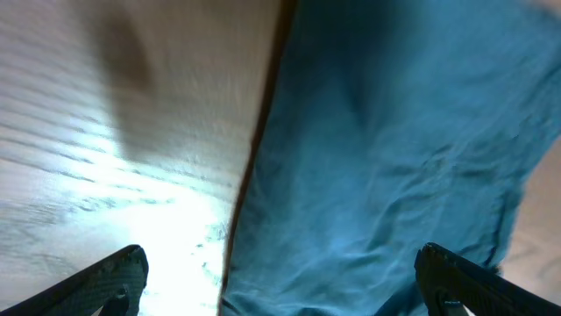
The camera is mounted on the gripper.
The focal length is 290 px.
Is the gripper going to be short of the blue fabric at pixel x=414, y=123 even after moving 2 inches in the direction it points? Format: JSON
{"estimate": true}

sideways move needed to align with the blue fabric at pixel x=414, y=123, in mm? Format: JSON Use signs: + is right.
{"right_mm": 94}

